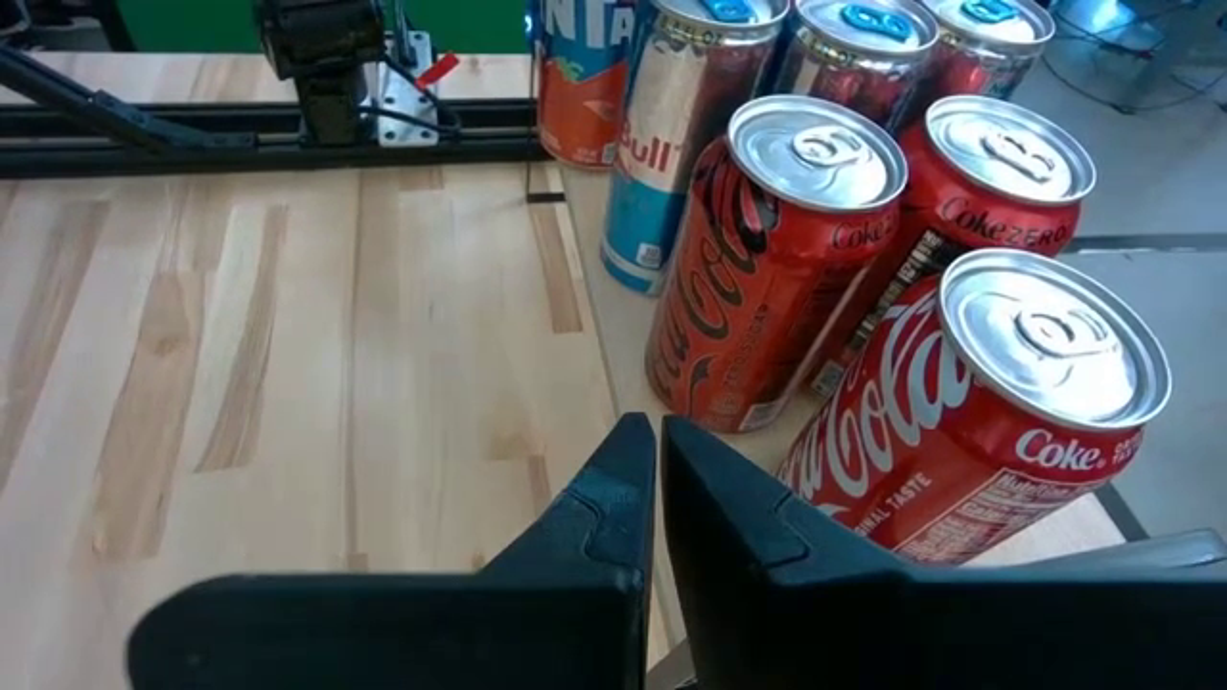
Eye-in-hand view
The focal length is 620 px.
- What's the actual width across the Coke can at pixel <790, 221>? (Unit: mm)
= 54
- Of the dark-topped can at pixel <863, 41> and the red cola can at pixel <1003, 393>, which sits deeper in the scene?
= dark-topped can
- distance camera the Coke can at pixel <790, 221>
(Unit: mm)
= 171
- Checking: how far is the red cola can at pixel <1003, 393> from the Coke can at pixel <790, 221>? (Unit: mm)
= 68
